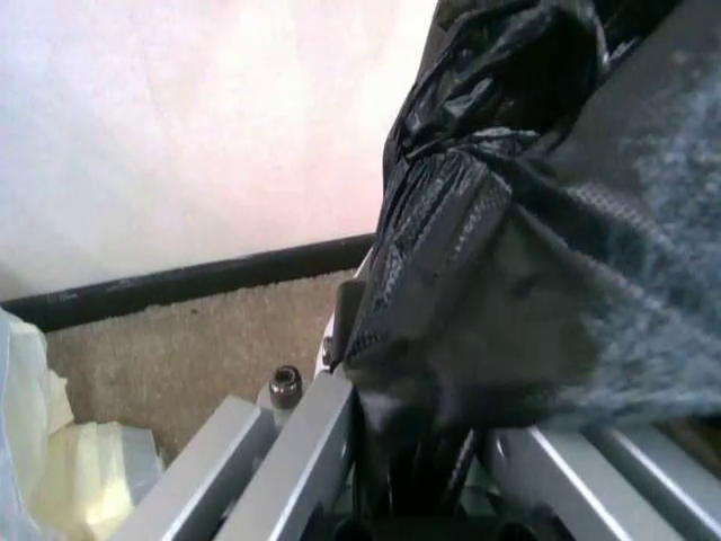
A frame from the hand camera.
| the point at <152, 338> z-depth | 49.4cm |
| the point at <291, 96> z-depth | 38.0cm |
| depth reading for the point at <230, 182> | 42.4cm |
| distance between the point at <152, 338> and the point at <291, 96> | 31.6cm |
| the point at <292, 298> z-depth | 55.6cm |
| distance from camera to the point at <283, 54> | 35.0cm |
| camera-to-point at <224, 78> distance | 34.7cm |
